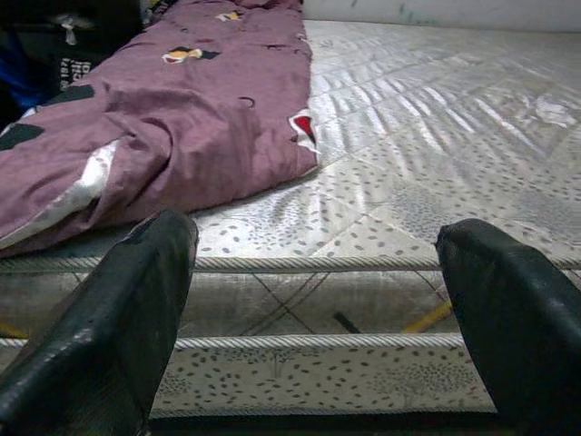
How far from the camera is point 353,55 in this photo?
989 millimetres

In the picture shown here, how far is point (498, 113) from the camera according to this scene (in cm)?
68.1

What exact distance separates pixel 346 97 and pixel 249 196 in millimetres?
387

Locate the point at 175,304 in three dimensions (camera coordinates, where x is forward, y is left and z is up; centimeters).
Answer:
(8.5, 2.6, -2.1)

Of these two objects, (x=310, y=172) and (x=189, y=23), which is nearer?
(x=310, y=172)

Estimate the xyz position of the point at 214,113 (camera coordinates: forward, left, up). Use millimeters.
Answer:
(384, 78, 103)

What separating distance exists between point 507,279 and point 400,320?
0.289m

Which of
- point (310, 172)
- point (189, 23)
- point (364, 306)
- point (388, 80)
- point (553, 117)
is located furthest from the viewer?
point (189, 23)

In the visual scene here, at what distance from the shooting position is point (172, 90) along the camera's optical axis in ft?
1.272

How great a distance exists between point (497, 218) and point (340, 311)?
20.9cm

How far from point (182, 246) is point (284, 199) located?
324mm

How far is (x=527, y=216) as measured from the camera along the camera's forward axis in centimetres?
41.0

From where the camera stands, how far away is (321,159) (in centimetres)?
49.6

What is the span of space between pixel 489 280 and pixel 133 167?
302mm

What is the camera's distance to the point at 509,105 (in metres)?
0.717

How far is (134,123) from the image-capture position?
354 millimetres

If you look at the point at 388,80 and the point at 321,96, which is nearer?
the point at 321,96

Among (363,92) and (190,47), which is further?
(190,47)

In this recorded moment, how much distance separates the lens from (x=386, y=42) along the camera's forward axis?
1.156 meters

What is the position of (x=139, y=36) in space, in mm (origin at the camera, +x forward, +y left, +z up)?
(943, 382, 450)

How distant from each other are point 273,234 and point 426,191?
20.2cm

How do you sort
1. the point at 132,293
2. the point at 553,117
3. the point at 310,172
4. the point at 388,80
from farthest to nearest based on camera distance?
the point at 388,80 > the point at 553,117 > the point at 310,172 > the point at 132,293

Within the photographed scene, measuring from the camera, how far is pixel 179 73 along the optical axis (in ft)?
2.345
